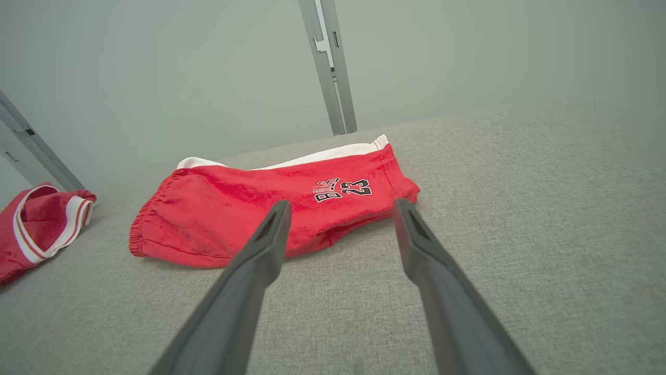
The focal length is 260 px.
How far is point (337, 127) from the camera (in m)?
0.77
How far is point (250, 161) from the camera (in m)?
0.45
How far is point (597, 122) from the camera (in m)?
0.32
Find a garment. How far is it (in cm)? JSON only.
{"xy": [341, 184], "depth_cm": 29.7}
